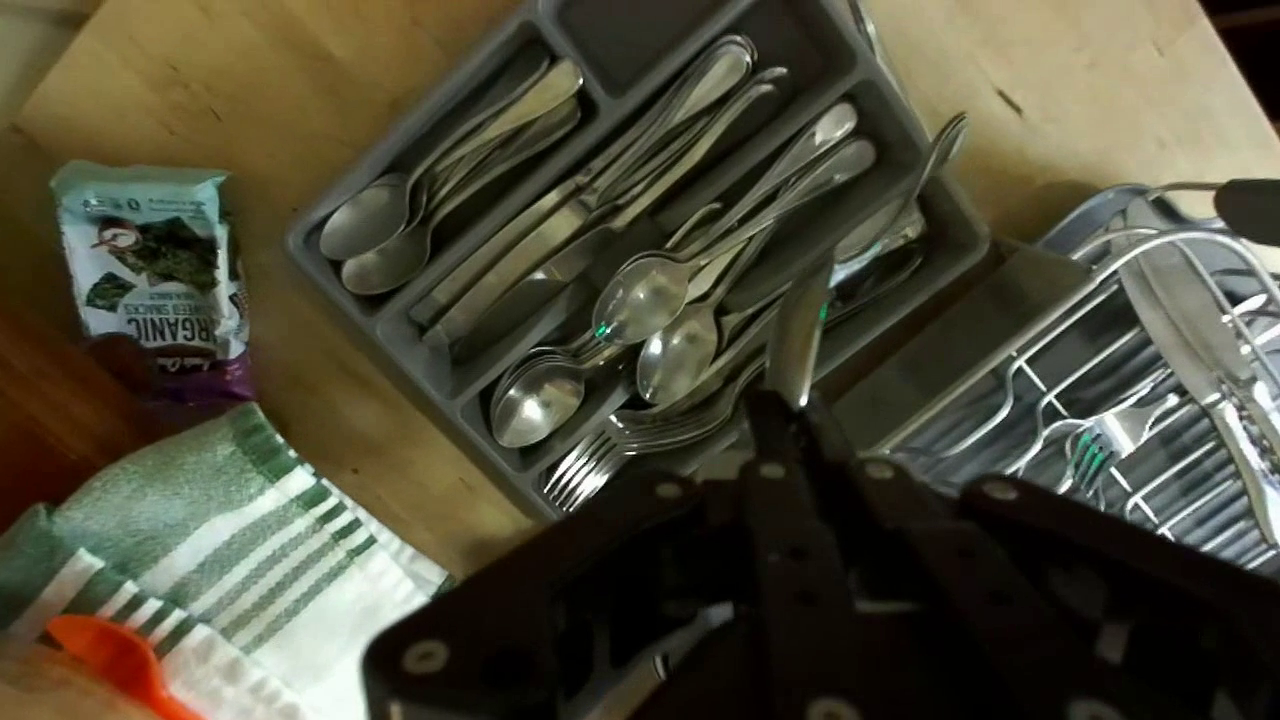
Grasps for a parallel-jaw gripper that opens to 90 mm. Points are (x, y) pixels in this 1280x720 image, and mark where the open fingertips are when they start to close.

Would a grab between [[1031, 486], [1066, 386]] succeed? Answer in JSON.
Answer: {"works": true}

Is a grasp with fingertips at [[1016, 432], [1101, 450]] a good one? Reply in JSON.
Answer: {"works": false, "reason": "too_narrow"}

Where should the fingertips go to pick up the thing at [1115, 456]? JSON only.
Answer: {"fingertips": [[1045, 498], [1093, 384]]}

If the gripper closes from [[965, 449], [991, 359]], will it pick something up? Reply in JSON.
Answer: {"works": false, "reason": "slips"}

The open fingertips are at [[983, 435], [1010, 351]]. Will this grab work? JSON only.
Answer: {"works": false, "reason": "slips"}

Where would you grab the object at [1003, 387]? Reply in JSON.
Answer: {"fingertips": [[957, 388], [1005, 424]]}

